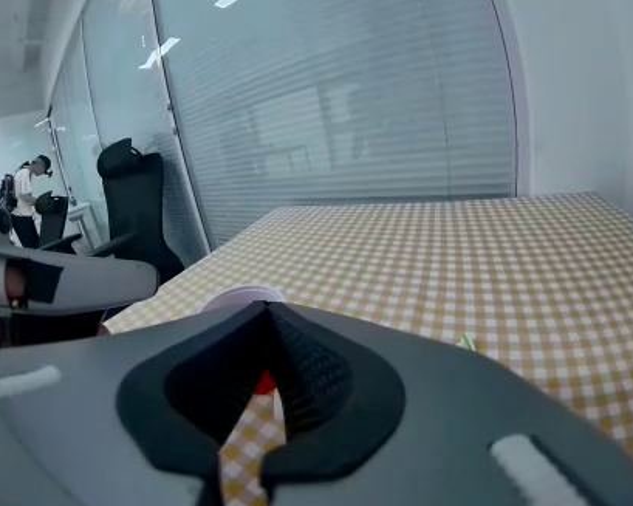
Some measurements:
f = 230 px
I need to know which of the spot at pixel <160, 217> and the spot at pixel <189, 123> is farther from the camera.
The spot at pixel <160, 217>
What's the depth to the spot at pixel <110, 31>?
0.599 m
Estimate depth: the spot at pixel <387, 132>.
0.497 m
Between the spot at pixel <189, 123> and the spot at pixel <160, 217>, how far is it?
0.455 m
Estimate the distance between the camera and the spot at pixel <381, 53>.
0.403 m
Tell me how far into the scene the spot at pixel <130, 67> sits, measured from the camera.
0.670 m
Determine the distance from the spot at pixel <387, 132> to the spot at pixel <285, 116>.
0.281 m
